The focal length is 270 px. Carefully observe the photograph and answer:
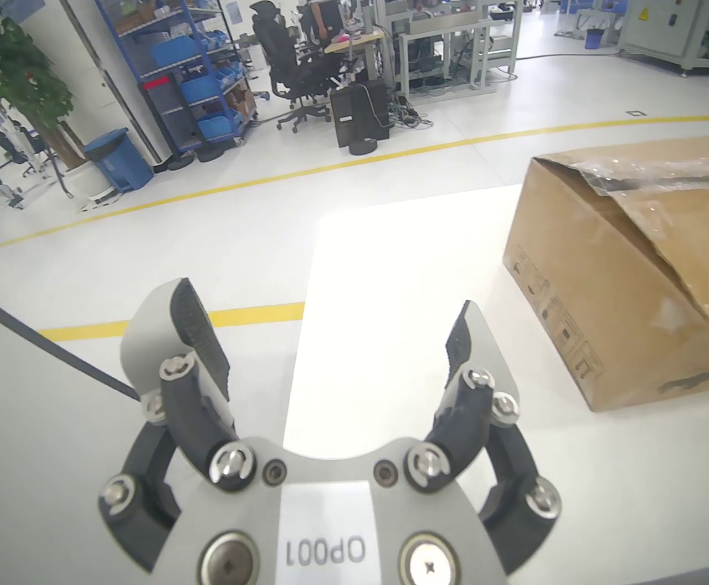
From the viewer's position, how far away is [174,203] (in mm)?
2324

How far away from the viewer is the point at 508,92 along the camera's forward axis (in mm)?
2574

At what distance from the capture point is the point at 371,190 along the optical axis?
1820 millimetres

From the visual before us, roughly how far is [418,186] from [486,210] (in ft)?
4.491

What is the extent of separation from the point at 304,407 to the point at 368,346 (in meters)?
0.113

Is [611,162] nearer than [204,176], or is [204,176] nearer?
[611,162]

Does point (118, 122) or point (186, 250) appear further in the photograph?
point (118, 122)

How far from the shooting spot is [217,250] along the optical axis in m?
1.710

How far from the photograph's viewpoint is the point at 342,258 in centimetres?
49.6

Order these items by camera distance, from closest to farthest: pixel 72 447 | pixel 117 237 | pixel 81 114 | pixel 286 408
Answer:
pixel 72 447
pixel 286 408
pixel 117 237
pixel 81 114

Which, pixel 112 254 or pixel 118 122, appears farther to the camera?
pixel 118 122

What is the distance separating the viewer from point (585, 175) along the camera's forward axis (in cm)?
22.0

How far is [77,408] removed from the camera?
358 millimetres

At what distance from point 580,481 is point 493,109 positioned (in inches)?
120.03

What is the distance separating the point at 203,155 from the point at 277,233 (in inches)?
76.29

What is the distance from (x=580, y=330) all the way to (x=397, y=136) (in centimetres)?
253.3

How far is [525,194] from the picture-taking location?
31.9 cm

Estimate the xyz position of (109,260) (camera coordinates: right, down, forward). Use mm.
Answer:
(-1692, -207, 1904)

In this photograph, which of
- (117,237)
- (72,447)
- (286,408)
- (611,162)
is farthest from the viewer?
(117,237)

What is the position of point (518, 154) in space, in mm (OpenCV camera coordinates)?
(1254, -919, 1759)

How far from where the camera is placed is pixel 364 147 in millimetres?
2229

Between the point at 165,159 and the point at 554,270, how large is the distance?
12.311 feet

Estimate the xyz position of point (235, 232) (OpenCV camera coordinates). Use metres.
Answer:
(-0.697, -0.378, 1.811)
